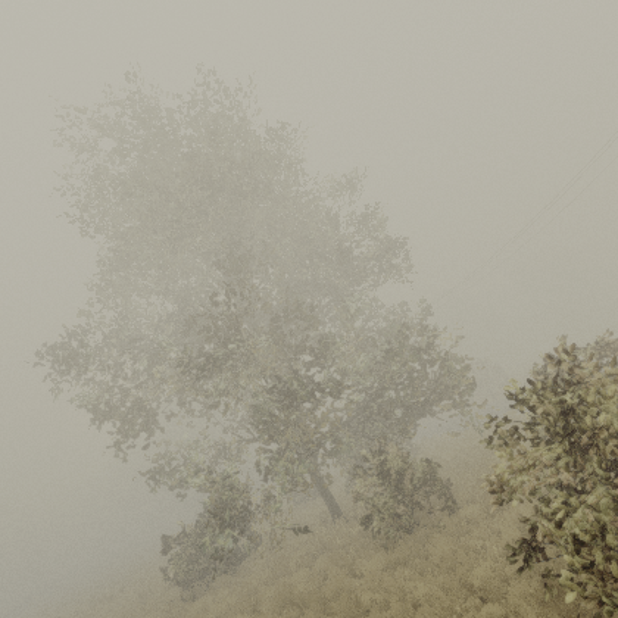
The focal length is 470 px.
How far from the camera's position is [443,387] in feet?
55.6

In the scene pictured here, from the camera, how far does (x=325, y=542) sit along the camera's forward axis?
16.5 m

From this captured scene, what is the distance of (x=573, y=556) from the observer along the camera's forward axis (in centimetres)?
561

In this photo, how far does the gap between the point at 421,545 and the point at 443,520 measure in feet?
3.55

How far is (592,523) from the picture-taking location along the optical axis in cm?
559

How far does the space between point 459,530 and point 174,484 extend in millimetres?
11687

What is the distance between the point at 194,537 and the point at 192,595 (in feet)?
6.20

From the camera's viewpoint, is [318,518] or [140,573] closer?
[318,518]

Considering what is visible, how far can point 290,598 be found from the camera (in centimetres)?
1196

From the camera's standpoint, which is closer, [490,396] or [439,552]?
[439,552]

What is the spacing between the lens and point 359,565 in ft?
41.5

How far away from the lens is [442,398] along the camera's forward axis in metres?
17.8

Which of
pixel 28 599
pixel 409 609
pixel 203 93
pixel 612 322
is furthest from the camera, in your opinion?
pixel 612 322

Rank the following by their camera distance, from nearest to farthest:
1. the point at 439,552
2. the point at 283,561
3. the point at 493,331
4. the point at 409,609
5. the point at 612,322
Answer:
the point at 409,609
the point at 439,552
the point at 283,561
the point at 612,322
the point at 493,331

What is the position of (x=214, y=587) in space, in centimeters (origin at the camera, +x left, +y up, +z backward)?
(364, -1036, -1733)

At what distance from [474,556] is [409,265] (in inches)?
530

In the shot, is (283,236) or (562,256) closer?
(283,236)

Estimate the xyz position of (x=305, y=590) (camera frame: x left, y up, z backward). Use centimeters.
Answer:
(18, -712, -1203)

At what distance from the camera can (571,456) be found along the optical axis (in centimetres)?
630

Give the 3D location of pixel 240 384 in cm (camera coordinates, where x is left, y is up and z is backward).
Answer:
(240, -253, -1569)
